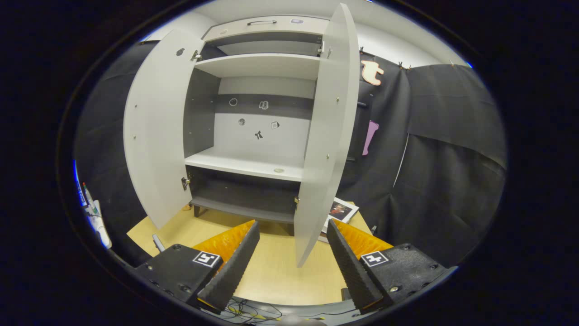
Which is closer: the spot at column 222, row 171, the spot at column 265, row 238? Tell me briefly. The spot at column 265, row 238 is nearer the lens.
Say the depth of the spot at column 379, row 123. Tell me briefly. About 34.6 in from the camera.
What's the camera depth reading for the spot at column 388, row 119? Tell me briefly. It's roughly 33.6 in from the lens.
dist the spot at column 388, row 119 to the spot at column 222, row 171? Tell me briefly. Somewhere around 48.8 in.
